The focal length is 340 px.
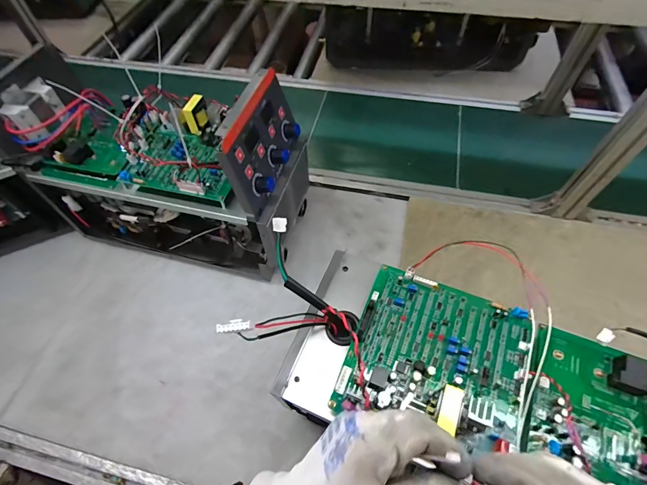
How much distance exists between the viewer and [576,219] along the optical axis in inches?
28.22

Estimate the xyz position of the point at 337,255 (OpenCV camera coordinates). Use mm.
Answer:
(17, 18, 455)

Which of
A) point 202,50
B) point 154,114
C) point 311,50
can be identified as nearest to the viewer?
point 154,114

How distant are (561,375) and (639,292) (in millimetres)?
422

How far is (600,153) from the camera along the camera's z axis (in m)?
0.600

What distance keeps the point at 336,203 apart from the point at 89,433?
23.19 inches

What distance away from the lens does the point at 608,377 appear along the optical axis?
35.2 centimetres

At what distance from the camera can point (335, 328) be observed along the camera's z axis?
40.4 cm

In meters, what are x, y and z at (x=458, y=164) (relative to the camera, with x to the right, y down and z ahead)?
(0.314, -0.180, 0.815)

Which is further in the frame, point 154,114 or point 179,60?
point 179,60

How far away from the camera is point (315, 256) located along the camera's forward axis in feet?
2.208

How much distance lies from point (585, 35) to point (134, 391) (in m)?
1.114

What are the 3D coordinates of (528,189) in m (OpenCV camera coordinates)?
(0.455, -0.116, 0.783)

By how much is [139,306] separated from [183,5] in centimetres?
108.5

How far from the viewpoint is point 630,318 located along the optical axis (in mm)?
596

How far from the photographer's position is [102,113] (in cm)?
60.6

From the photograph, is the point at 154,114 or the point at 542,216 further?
the point at 542,216

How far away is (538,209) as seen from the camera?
72.7 centimetres

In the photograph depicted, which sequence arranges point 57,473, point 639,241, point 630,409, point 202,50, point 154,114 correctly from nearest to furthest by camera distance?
point 630,409 → point 57,473 → point 154,114 → point 639,241 → point 202,50

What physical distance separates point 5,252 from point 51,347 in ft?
0.735

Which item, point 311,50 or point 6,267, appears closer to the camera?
point 6,267

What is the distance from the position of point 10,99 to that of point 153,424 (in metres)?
0.565

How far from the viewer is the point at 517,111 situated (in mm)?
910
